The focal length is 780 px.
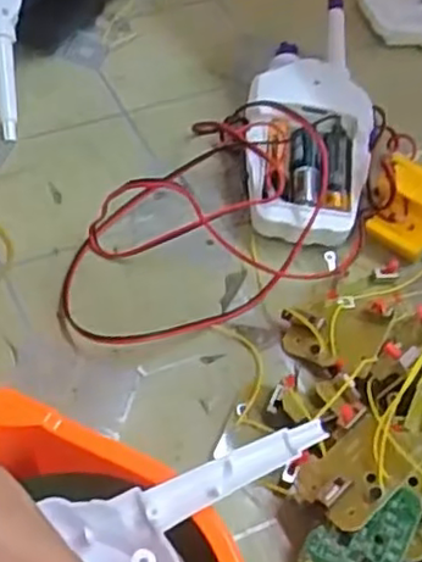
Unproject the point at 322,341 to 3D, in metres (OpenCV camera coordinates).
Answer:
(0.049, 0.027, 0.346)

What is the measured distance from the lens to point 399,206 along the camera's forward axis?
385mm

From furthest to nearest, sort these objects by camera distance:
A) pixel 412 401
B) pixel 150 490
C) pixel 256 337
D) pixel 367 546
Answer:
pixel 256 337 → pixel 412 401 → pixel 367 546 → pixel 150 490

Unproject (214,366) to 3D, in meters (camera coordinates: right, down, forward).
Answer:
(0.001, 0.038, 0.346)

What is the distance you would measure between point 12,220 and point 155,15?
188 millimetres

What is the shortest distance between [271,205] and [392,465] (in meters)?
0.141

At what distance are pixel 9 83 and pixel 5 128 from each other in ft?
0.083

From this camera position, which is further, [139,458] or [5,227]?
[5,227]

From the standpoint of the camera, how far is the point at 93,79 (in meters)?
0.466

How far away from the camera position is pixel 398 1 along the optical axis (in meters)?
0.513

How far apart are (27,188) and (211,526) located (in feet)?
0.786

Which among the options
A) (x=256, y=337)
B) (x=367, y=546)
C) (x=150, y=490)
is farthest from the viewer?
(x=256, y=337)

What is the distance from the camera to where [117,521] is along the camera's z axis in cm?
22.5

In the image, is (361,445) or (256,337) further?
(256,337)

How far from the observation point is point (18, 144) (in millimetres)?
427

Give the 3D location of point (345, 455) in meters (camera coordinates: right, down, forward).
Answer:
(0.052, 0.067, 0.298)

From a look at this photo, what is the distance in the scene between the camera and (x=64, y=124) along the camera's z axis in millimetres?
440

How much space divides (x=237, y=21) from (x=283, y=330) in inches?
9.36

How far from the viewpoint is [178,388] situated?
0.338 m

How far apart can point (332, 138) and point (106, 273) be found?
0.133 metres

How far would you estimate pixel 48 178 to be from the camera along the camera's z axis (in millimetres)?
413

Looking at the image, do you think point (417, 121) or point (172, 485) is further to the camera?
point (417, 121)

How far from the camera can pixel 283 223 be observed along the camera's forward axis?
1.231 ft
